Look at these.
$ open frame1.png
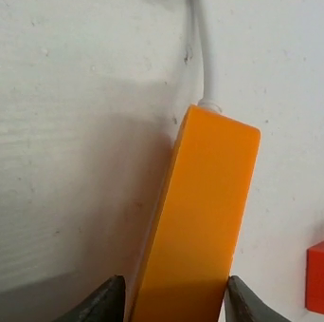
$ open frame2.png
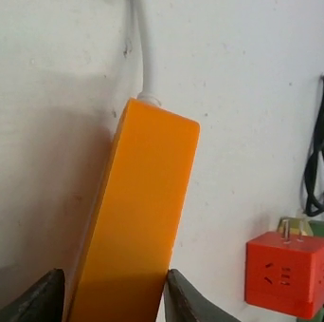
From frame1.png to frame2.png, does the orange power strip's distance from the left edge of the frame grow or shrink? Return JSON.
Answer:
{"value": "shrink"}
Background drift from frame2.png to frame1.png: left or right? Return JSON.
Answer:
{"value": "right"}
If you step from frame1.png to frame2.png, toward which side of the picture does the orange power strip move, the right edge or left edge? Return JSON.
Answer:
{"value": "left edge"}
